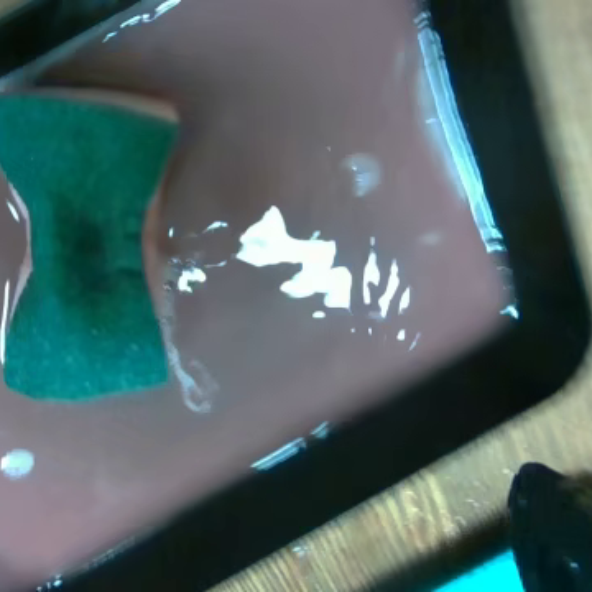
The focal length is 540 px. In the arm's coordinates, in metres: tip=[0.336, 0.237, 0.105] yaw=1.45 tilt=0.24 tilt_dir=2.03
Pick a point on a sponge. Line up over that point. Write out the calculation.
Sponge: at (79, 148)
Going straight down, the gripper lands at: (188, 301)
Error right in the picture ≈ -0.031 m
Error up in the picture ≈ 0.055 m
Picture right, in the arm's axes = (cos(yaw), sin(yaw)) = (cos(1.45), sin(1.45)) = (0.121, 0.993)
Picture up, in the arm's axes = (-sin(yaw), cos(yaw)) = (-0.993, 0.121)
Move = error right * picture right + error up * picture up = -0.031 * (0.121, 0.993) + 0.055 * (-0.993, 0.121) = (-0.058, -0.024) m
New position = tip + move = (0.336, 0.237) + (-0.058, -0.024) = (0.278, 0.213) m
Distance to move = sqrt((-0.058)^2 + (-0.024)^2) = 0.063 m
Lined up before the move (within 0.02 m)? 0.063 >= 0.02, so no
